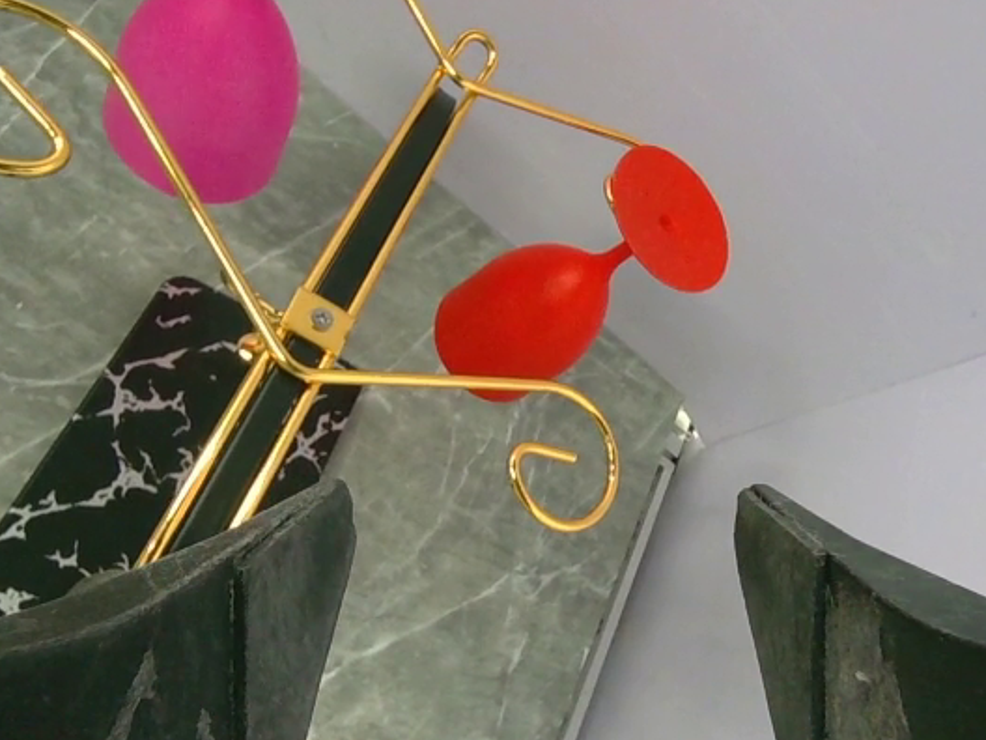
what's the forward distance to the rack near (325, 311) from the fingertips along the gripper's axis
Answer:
About 0.087 metres
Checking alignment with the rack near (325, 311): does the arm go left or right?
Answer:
Left
